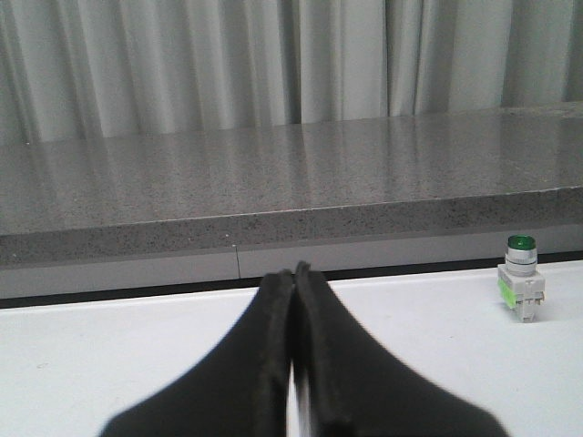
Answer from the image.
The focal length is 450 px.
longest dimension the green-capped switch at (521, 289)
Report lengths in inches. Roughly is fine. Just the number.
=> 3
